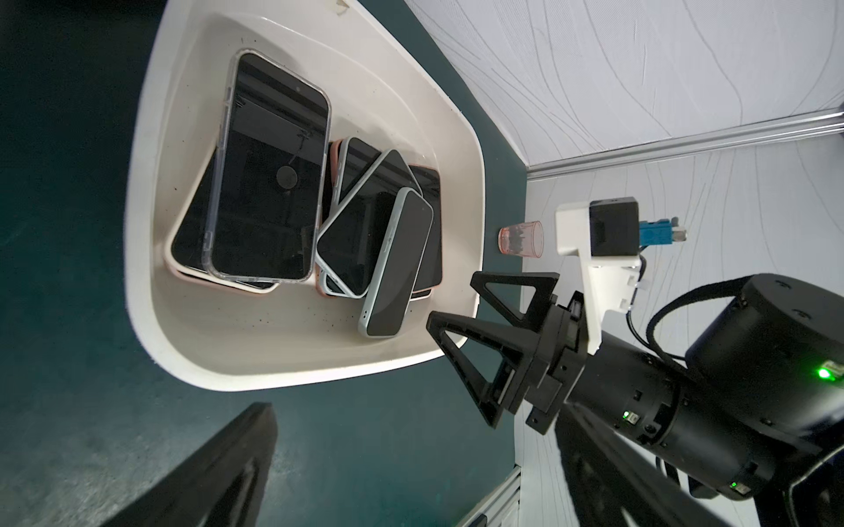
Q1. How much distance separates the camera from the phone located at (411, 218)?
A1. 33.8 cm

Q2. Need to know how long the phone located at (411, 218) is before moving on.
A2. 15.8 cm

